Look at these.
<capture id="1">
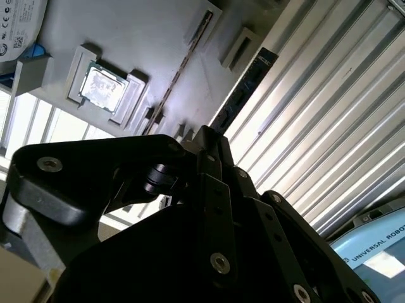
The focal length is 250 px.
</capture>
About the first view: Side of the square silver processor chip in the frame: left.
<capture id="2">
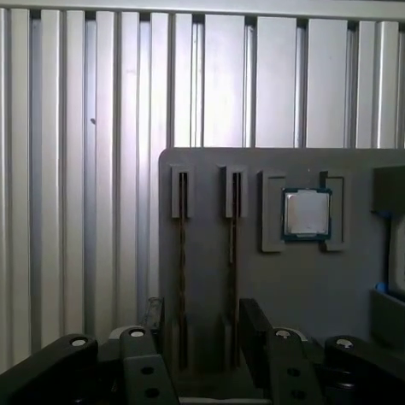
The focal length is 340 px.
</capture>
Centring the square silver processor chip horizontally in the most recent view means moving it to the left.
